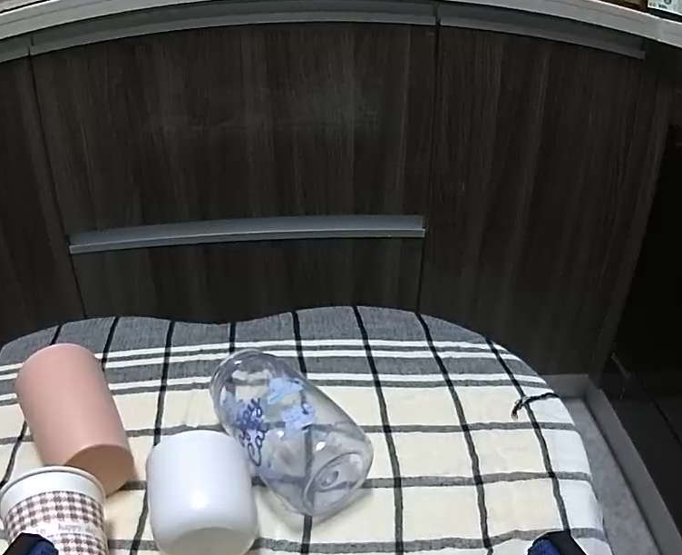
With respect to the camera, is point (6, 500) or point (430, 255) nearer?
point (6, 500)

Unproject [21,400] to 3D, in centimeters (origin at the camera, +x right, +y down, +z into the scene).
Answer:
(-24.4, 8.6, 36.8)

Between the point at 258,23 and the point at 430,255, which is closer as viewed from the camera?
the point at 258,23

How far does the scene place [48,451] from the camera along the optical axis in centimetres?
33.0

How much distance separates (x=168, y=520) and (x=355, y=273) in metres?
0.687

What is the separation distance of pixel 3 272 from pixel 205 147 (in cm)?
43.6

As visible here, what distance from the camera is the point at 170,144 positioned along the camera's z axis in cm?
80.8

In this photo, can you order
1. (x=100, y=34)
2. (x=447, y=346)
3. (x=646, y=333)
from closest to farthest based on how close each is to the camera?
(x=447, y=346)
(x=100, y=34)
(x=646, y=333)

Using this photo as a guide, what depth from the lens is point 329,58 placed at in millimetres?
771

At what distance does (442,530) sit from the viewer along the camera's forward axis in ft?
1.114

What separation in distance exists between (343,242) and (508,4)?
18.31 inches

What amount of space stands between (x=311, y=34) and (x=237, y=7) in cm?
11.2

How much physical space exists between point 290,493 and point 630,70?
85.5cm

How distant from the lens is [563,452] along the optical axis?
1.316ft

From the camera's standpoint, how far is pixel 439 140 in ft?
2.786

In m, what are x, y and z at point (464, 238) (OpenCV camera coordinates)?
(0.210, -0.070, 0.936)

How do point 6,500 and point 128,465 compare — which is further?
point 128,465

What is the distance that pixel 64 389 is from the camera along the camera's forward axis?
0.358m

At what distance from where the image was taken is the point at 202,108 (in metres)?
0.788

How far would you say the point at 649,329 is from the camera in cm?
89.5

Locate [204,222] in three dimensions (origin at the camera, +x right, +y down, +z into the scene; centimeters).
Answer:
(-21.7, -9.1, 88.0)

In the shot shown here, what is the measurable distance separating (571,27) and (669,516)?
2.659 feet

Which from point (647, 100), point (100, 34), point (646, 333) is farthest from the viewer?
point (646, 333)
